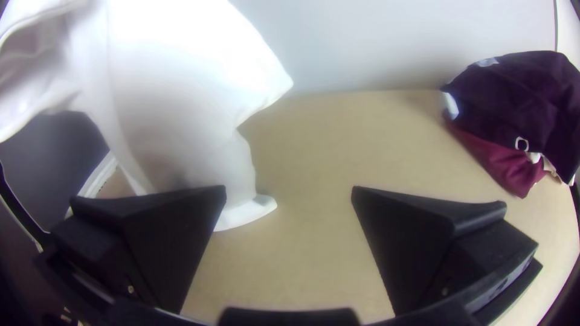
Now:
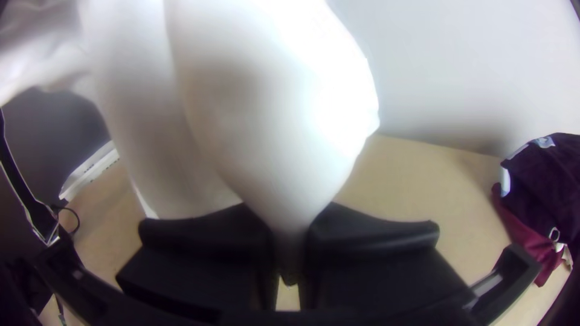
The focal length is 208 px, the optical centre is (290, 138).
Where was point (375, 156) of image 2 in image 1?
[324, 110]
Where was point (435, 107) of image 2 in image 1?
[378, 57]
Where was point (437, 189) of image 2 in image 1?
[386, 125]
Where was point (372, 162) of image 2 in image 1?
[322, 115]
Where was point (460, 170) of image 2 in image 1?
[408, 106]
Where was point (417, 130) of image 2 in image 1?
[366, 82]
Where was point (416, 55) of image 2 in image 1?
[348, 15]
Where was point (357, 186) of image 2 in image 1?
[310, 137]
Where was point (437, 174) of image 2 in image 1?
[384, 113]
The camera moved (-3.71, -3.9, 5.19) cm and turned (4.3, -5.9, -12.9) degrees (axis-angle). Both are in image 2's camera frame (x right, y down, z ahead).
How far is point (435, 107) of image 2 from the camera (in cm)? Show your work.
In image 1: (378, 57)
Lens distortion: too large to triangulate
Depth by eye ≈ 41.5 cm
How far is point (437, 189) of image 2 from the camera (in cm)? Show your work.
In image 1: (386, 125)
Lens distortion: too large to triangulate
Depth by eye ≈ 26.5 cm
